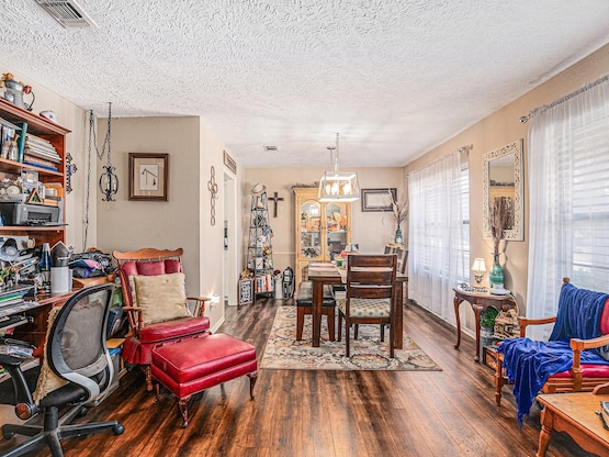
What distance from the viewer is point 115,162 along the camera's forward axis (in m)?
3.59

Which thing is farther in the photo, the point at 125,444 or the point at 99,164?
the point at 99,164

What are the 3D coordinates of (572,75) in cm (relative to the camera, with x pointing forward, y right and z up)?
(260, 198, 114)

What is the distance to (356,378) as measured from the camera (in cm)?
291

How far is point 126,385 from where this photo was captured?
2781 mm

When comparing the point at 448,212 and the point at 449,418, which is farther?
the point at 448,212

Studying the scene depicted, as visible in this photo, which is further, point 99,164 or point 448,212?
point 448,212

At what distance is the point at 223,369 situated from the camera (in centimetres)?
239

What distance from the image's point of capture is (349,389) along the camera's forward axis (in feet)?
8.88

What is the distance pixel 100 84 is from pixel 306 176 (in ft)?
13.8

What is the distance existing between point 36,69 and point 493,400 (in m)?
4.23

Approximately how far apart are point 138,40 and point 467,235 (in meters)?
3.91

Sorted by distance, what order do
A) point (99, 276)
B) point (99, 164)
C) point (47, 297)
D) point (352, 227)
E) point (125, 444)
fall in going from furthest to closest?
point (352, 227), point (99, 164), point (99, 276), point (47, 297), point (125, 444)

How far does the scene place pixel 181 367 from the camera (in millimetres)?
2218

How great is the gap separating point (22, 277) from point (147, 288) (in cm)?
86

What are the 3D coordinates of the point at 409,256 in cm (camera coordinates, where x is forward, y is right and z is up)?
(606, 184, -49)

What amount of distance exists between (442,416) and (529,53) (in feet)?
8.37

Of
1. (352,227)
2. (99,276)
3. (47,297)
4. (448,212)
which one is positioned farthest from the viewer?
(352,227)

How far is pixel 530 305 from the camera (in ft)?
9.48

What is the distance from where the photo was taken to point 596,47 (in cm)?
235

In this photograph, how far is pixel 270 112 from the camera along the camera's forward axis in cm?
353

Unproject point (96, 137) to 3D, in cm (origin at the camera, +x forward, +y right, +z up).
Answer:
(356, -223, 97)

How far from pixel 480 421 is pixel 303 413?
45.7 inches
